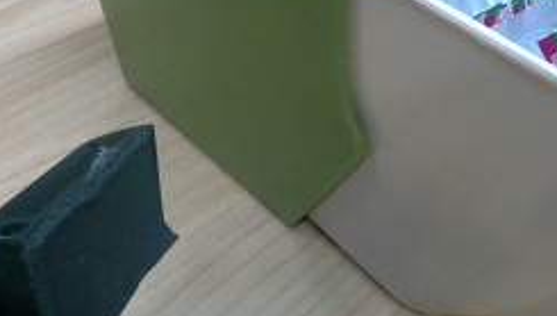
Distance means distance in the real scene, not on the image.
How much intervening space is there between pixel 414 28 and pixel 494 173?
31 mm

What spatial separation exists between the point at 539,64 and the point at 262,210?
0.139 metres

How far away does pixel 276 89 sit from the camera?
143 millimetres

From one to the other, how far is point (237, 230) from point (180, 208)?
25mm

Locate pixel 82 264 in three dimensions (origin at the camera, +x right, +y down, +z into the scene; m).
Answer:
(-0.026, 0.014, 0.070)

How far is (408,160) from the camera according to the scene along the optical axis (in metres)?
0.108

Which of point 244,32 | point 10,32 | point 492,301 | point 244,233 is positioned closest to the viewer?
point 492,301

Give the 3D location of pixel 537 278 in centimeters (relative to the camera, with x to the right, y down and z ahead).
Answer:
(5.3, 2.5, 9.6)

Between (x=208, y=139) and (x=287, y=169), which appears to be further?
(x=208, y=139)

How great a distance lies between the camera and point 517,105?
7.7 centimetres

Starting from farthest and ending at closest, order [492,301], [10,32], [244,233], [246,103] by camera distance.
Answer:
1. [10,32]
2. [244,233]
3. [246,103]
4. [492,301]

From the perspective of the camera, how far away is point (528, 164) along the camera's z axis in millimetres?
81

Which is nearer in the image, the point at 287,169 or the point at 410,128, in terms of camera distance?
the point at 410,128

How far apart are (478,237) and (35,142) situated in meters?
0.196

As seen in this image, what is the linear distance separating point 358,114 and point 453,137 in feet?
0.116

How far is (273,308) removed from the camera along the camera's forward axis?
0.172 metres

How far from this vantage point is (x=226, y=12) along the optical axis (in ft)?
0.465

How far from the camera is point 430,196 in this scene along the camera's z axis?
10.9cm

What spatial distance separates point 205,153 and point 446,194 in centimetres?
13.1

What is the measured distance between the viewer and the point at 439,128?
9.4 centimetres

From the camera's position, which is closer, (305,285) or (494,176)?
(494,176)

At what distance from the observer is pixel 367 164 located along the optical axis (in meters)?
0.133

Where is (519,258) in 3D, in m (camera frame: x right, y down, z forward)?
(0.049, 0.020, 0.097)
